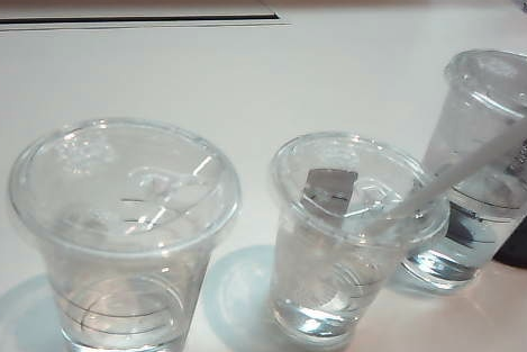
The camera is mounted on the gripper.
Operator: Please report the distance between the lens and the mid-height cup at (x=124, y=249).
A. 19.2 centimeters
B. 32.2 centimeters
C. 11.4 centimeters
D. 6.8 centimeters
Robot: A.
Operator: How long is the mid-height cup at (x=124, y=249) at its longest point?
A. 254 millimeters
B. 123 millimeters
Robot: B.
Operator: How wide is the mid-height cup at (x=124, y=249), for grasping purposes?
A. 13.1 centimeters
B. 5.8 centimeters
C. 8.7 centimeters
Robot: C.
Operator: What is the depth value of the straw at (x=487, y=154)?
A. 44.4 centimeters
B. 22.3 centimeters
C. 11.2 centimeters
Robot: B.
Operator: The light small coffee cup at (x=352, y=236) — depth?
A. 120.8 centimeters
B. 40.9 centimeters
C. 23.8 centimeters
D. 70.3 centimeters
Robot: C.
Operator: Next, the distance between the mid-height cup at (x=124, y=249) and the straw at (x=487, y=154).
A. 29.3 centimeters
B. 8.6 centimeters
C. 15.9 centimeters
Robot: C.
